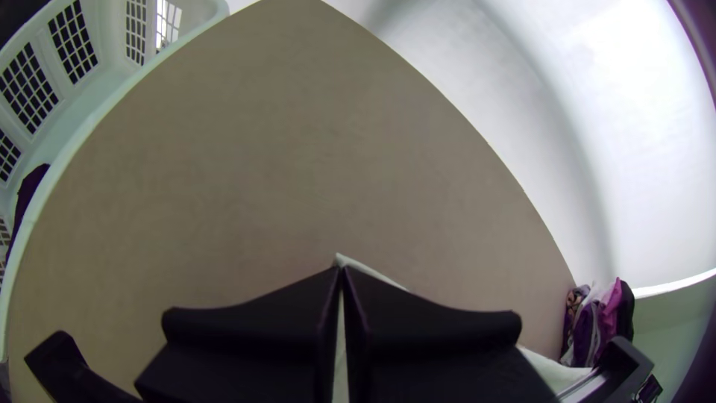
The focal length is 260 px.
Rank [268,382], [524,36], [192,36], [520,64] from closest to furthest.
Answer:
[268,382] → [192,36] → [524,36] → [520,64]

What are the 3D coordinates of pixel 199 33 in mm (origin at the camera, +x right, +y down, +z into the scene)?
(-150, -184, 198)

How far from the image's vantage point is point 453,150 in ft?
1.026

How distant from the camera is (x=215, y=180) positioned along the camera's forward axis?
181 mm

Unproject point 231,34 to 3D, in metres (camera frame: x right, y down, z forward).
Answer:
(-0.116, -0.184, 0.213)

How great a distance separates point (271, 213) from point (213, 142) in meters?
0.075

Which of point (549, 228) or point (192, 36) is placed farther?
point (549, 228)

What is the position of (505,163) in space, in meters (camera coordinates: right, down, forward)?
(0.347, -0.091, 0.456)

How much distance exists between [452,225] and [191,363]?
0.291 metres

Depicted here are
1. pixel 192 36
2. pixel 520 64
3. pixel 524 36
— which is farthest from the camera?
pixel 520 64

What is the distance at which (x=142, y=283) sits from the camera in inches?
5.48

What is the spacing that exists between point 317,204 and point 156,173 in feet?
0.443

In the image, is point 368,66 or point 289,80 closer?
point 289,80

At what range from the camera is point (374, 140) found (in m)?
0.255

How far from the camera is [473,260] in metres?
0.286

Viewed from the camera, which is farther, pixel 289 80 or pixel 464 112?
pixel 464 112

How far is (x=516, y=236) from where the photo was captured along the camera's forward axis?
349 millimetres

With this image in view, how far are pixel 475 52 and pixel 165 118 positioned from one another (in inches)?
16.74

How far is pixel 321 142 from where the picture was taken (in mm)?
228

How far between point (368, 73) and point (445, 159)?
14.3cm

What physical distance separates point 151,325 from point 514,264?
457mm

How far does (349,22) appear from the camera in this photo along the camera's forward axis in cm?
29.2

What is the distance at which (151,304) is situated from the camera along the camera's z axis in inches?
5.47
